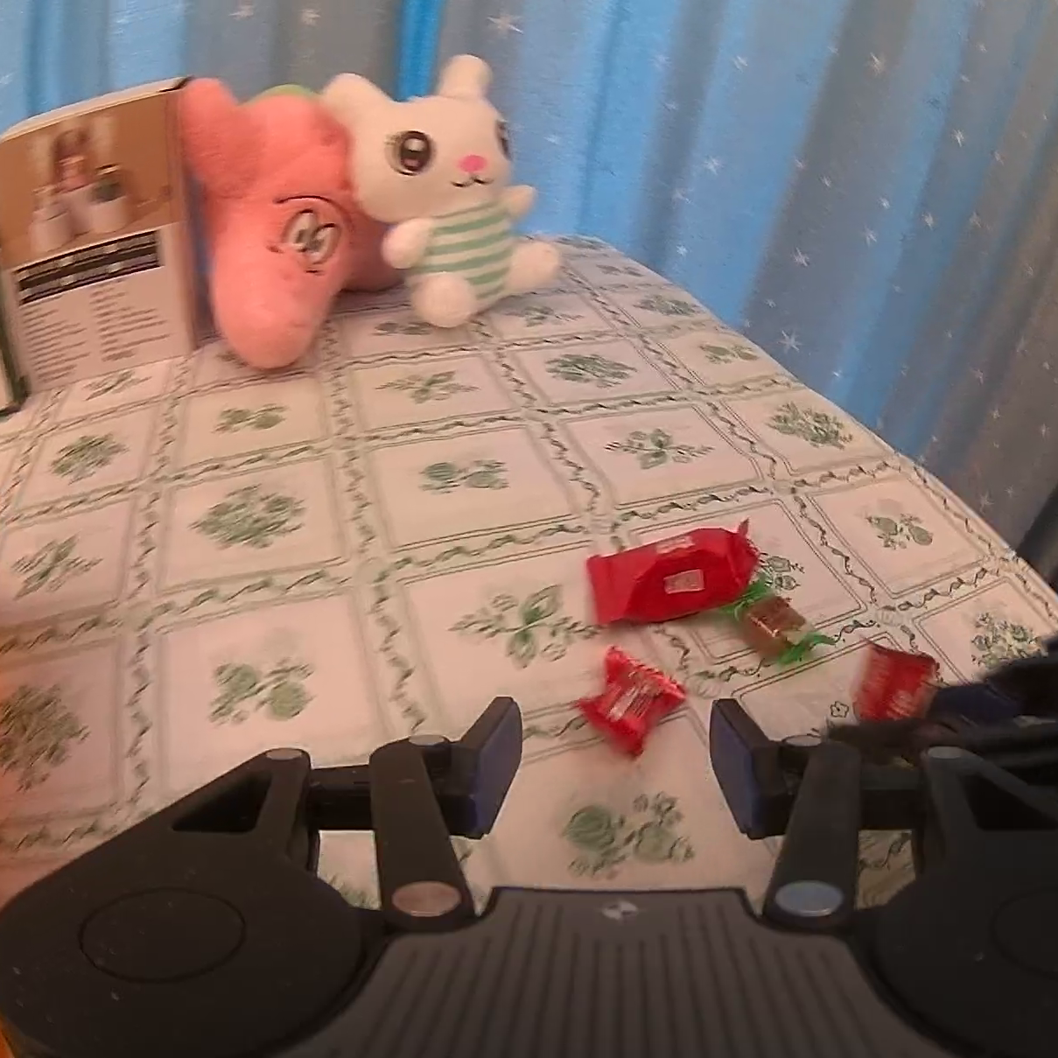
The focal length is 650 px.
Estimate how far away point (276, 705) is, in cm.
19.4
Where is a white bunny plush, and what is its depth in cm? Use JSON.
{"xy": [428, 159], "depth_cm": 32.9}
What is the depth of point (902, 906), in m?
0.06
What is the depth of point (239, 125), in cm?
29.0
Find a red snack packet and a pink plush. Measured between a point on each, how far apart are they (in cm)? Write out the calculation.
Red snack packet: pixel (696, 571), depth ≈ 24.0 cm
Pink plush: pixel (292, 239), depth ≈ 34.0 cm
Offset in the image plane ≈ 31.0 cm
Depth offset = 34.0 − 24.0 = 10.0 cm
Straight-line distance = √(offset in the image plane² + depth offset²) = √(31.0² + 10.0²) = 32.6 cm
